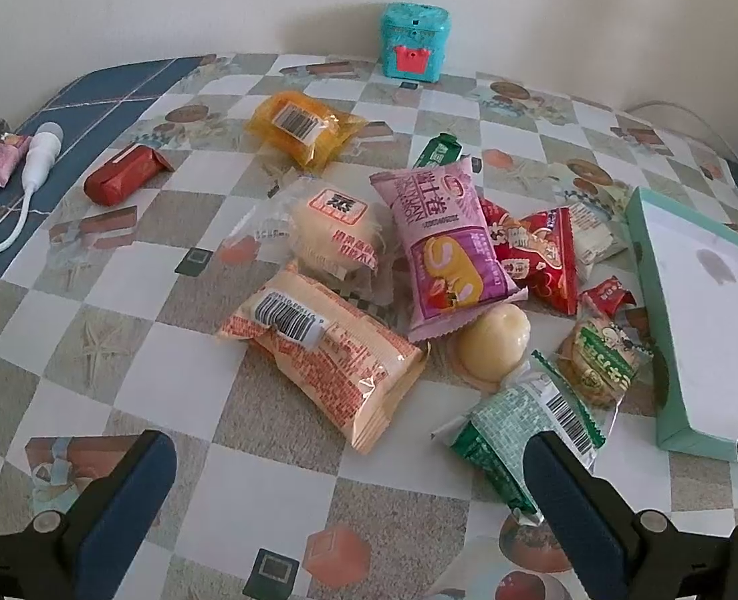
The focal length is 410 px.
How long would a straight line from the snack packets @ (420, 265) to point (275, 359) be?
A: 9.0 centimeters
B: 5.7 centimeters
A
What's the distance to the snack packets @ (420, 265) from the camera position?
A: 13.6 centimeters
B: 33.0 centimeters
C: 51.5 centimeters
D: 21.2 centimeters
D
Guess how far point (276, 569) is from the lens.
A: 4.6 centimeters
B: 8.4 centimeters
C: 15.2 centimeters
C
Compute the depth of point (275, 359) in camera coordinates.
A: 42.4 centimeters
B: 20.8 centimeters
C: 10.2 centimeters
B
